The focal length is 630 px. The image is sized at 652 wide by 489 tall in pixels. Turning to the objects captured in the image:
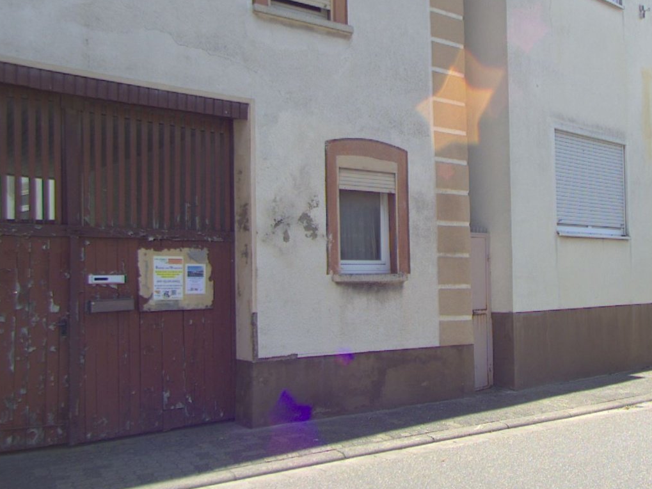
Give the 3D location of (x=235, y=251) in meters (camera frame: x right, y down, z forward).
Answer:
(-0.94, 0.07, 6.80)

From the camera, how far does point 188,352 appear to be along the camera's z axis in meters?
6.60

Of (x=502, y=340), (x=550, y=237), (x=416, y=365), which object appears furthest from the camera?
(x=550, y=237)

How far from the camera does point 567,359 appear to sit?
9050 mm

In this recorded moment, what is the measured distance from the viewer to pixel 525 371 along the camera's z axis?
27.5 ft

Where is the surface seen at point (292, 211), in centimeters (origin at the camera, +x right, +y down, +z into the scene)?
(-35, -34, 685)

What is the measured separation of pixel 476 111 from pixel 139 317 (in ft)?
17.0

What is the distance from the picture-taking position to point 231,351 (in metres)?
6.75

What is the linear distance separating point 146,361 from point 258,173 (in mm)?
2130

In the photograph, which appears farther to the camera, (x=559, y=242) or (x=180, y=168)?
(x=559, y=242)

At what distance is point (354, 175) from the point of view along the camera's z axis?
7333mm

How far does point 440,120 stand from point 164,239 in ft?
11.9

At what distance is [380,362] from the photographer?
7.33 m

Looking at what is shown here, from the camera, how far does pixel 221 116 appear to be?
690 centimetres

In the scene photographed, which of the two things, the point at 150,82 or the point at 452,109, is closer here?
the point at 150,82

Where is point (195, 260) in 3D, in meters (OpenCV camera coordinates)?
(-1.34, 0.16, 6.74)

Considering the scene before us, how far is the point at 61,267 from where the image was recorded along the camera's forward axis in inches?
240

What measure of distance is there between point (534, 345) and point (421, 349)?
6.65 feet

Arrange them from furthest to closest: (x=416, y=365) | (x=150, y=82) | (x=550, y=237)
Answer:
(x=550, y=237), (x=416, y=365), (x=150, y=82)

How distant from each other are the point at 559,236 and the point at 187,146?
5318 millimetres

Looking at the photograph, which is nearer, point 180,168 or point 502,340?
point 180,168

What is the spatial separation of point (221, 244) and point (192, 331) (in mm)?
916

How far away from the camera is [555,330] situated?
8.89 metres
